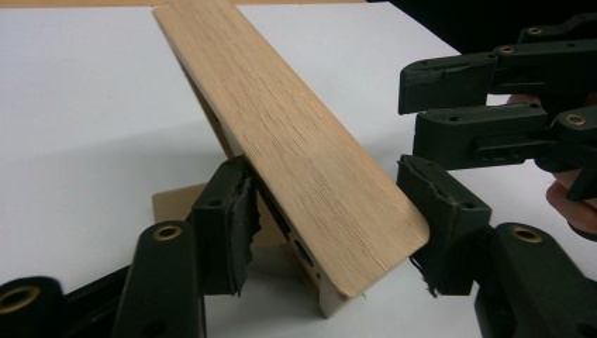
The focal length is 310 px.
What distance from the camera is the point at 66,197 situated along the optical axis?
6.87 inches

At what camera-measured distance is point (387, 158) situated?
0.898 ft

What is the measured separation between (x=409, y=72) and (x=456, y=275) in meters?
0.09

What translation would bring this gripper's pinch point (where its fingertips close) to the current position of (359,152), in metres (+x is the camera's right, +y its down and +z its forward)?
(0.007, -0.012, -0.030)

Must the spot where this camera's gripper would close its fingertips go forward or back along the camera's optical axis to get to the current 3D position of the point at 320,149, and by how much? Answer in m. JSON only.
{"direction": "back", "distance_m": 0.030}

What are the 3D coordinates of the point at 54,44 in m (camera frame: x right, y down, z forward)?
(-0.202, -0.103, 0.250)

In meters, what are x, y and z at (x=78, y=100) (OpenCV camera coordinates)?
(-0.160, -0.050, 0.220)

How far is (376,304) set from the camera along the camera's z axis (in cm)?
18.4

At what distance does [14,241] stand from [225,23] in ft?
0.52

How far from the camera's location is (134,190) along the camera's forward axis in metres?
0.19

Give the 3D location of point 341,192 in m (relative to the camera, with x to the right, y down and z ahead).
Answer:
(0.011, 0.006, 0.079)

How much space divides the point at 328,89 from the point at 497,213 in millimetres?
195

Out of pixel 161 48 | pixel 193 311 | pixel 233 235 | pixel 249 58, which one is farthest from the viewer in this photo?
pixel 161 48

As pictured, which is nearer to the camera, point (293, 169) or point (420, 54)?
point (293, 169)

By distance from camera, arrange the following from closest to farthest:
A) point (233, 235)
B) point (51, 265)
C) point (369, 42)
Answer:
1. point (233, 235)
2. point (51, 265)
3. point (369, 42)

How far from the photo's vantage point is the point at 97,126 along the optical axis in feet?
0.69

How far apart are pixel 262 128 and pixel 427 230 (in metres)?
0.05

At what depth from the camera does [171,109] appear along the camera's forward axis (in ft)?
0.79

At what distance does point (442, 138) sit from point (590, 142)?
0.150 ft

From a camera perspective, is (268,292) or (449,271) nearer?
(449,271)

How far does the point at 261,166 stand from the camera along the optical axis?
0.08 metres

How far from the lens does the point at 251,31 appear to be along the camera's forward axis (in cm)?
9.4

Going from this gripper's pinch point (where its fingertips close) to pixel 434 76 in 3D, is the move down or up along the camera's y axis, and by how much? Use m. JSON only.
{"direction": "up", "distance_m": 0.047}

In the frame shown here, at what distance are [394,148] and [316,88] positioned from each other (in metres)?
0.10

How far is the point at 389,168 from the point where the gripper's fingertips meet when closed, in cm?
16.7

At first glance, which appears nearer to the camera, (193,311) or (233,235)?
(193,311)

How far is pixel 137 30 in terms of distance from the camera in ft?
0.96
